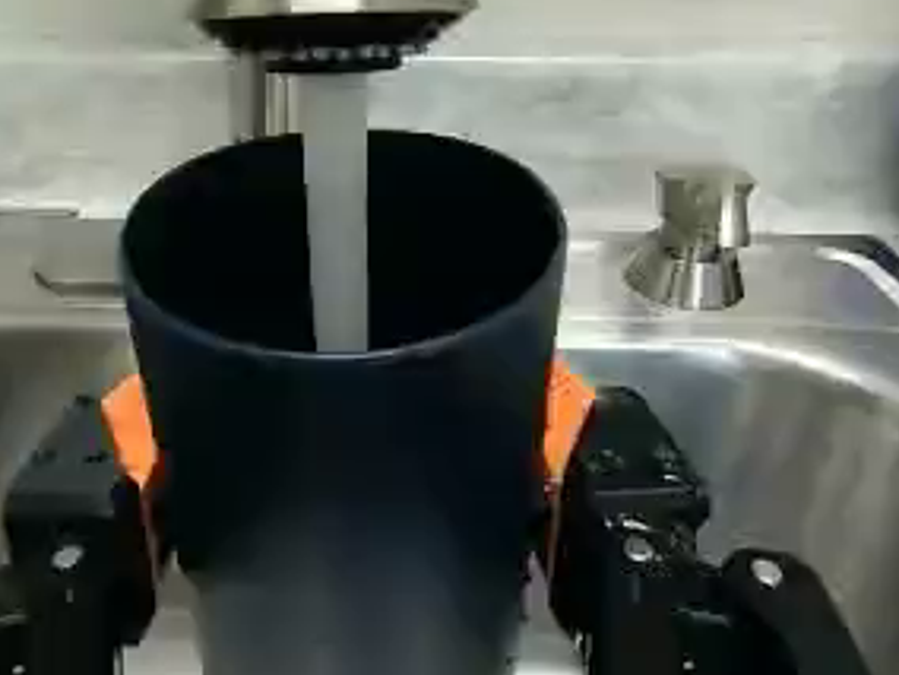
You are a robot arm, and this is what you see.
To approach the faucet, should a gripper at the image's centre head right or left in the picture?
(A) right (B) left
A
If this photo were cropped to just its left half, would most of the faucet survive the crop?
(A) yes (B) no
B
